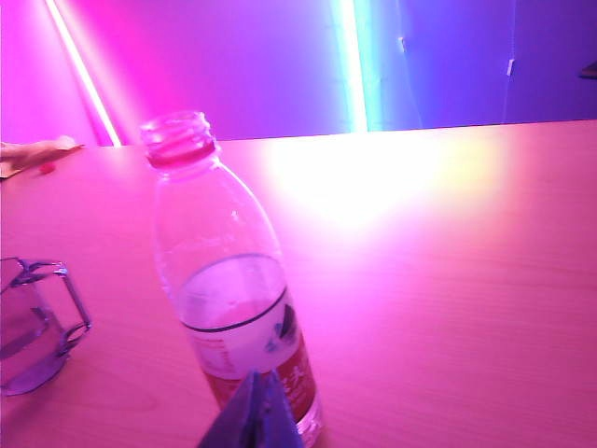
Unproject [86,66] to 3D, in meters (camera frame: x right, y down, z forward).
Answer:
(-1.281, -0.918, 2.510)

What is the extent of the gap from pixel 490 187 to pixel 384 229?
6.03 inches

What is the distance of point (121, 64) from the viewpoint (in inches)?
94.53

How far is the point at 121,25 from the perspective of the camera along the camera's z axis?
2.211 m

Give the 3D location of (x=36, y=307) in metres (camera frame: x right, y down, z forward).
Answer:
(-0.232, 0.074, 0.371)

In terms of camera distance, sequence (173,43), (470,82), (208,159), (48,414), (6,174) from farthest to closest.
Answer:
(173,43) > (470,82) > (6,174) > (48,414) > (208,159)

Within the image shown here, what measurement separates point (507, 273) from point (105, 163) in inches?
34.03

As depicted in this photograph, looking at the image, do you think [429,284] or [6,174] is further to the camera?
[6,174]

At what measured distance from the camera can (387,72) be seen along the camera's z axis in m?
1.964

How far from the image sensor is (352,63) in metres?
1.967

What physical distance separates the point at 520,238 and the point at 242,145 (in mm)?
590

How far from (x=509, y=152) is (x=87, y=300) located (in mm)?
593

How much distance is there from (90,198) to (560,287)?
0.751 metres

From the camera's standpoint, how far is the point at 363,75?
2.008 meters

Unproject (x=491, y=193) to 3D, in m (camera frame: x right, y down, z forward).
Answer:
(0.232, -0.036, 0.527)

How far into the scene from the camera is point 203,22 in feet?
6.618

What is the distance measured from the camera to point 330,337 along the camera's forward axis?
0.375 metres

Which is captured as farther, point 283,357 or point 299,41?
point 299,41

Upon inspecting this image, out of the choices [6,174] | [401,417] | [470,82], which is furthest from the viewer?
[470,82]

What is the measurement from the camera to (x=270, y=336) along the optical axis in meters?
0.229

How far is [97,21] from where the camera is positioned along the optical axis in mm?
2271

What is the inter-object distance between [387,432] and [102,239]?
0.506 meters

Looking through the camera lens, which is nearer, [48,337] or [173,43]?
[48,337]
